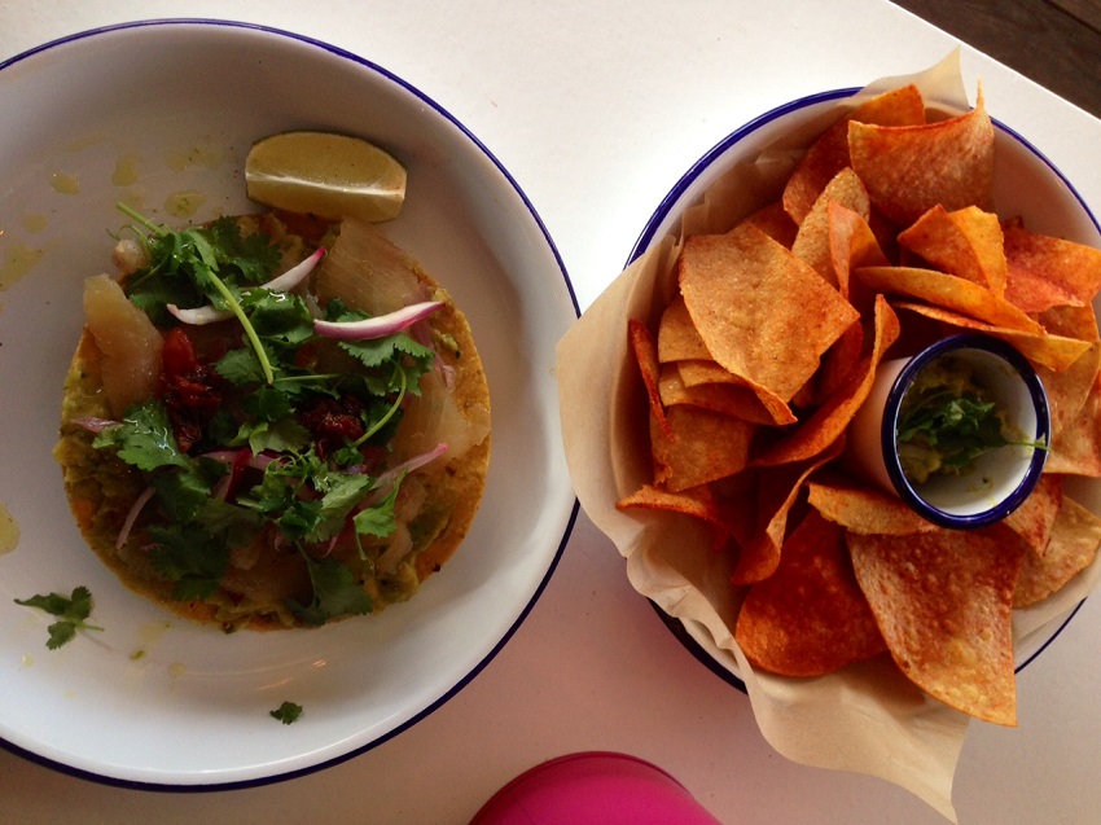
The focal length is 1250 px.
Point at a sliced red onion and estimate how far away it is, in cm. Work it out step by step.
Position in the image: (271, 286)
Edges: (178, 320), (324, 255)
Apparent size = √((324 - 178)² + (320 - 255)²) = 160 px
True size ≈ 5.9 cm
Distance = focal length · true size / apparent size = 1250 · 5.9 / 160 = 46.1 cm
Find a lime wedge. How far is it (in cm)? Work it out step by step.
Position in the image: (325, 176)
Edges: (245, 165), (404, 188)
Apparent size = √((404 - 245)² + (188 - 165)²) = 161 px
True size ≈ 5.9 cm
Distance = focal length · true size / apparent size = 1250 · 5.9 / 161 = 45.8 cm
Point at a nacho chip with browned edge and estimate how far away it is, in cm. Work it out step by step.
Position in the image: (946, 613)
Edges: (896, 538), (1013, 724)
Apparent size = √((1013 - 896)² + (724 - 538)²) = 220 px
True size ≈ 7.8 cm
Distance = focal length · true size / apparent size = 1250 · 7.8 / 220 = 44.3 cm
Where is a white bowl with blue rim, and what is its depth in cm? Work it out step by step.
Position in the image: (986, 469)
Edges: (851, 453), (1048, 415)
Apparent size = √((1048 - 851)² + (453 - 415)²) = 201 px
True size ≈ 6.8 cm
Distance = focal length · true size / apparent size = 1250 · 6.8 / 201 = 42.3 cm
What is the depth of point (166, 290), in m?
0.453
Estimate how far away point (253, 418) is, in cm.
45.1
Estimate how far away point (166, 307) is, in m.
0.454
